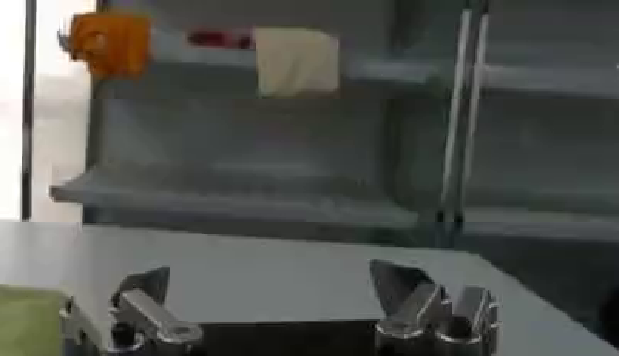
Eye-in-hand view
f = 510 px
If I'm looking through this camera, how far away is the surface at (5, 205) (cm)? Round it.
177 centimeters
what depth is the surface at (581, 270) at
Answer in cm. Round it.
168 centimeters
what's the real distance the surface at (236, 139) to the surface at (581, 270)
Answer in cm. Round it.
115 centimeters
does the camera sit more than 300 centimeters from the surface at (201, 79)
no
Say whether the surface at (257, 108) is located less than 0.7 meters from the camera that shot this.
no
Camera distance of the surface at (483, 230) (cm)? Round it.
131 centimeters
